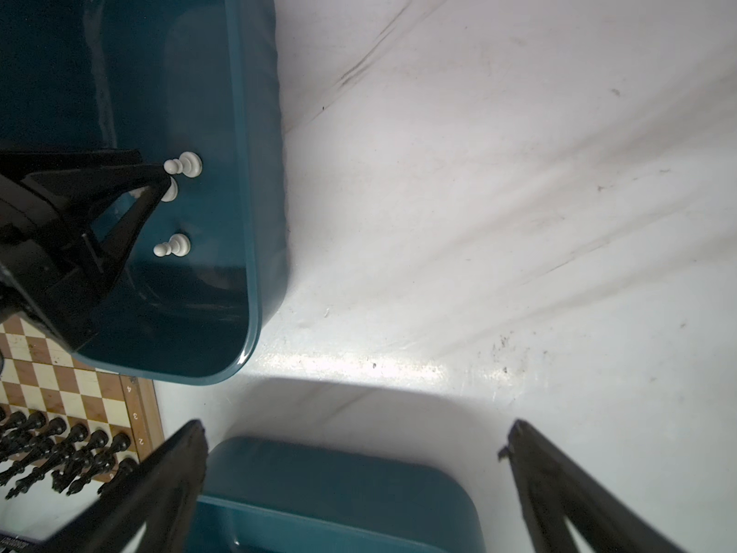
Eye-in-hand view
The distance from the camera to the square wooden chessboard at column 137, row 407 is 10.4 in.
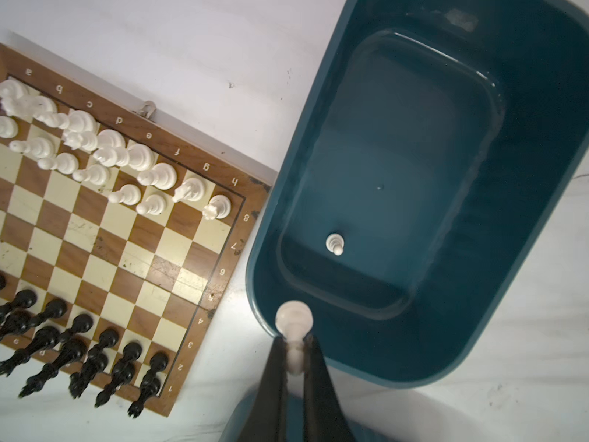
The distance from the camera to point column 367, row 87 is 7.7 in.
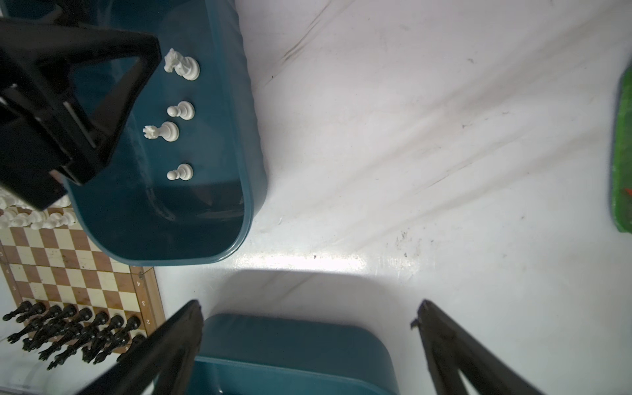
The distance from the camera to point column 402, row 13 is 6.5 in.
